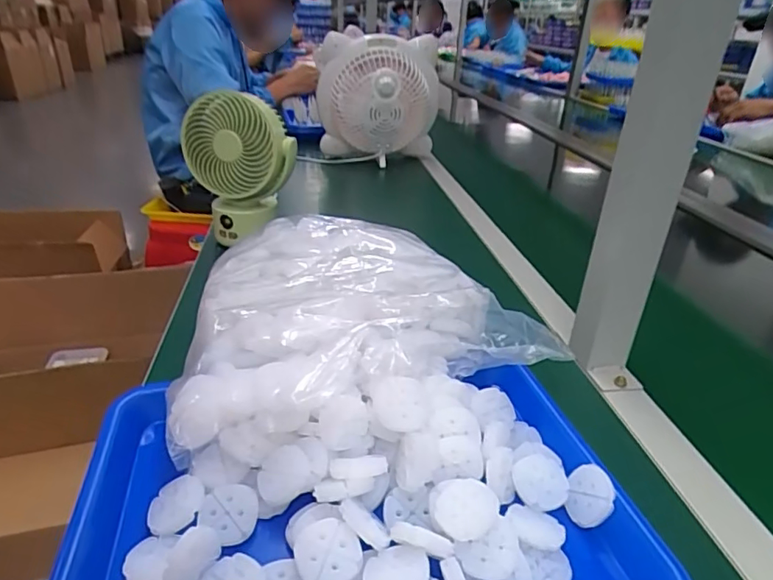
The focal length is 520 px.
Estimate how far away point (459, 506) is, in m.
0.31
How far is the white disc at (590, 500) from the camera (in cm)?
34.1
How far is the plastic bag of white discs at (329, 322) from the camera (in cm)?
47.8
